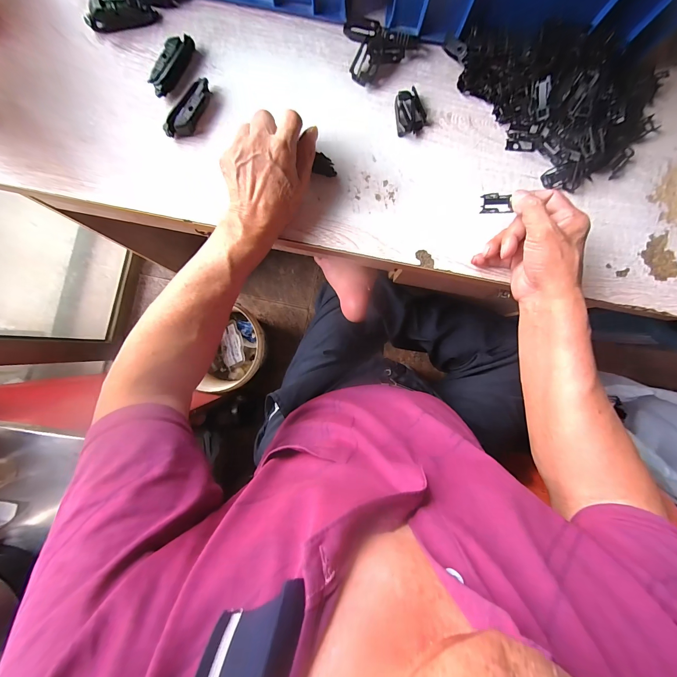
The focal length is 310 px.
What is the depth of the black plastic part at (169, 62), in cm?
37.3
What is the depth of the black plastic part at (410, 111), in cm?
39.0
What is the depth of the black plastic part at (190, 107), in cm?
37.3
